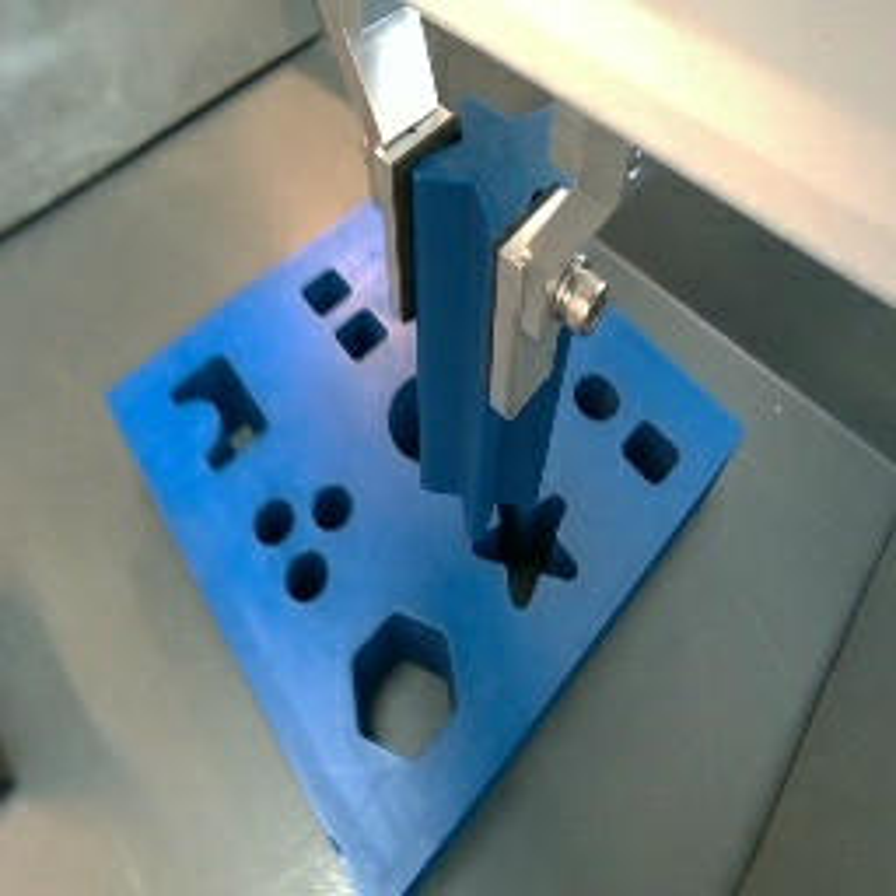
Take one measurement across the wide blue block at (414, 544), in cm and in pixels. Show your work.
Real size: about 24.2 cm
Edge pixels: (162, 350), (575, 668)
Size in pixels = sqrt((575 - 162)^2 + (668 - 350)^2) = 521 px
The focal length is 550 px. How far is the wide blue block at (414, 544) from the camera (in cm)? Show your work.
Distance = focal length * real size / size in pixels = 550 * 24.2 / 521 = 25.5 cm
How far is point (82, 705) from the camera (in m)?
0.266
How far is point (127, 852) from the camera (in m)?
0.239
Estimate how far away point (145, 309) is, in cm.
37.8
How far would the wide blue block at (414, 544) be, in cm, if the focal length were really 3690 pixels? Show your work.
Distance = focal length * real size / size in pixels = 3690 * 24.2 / 521 = 171.4 cm
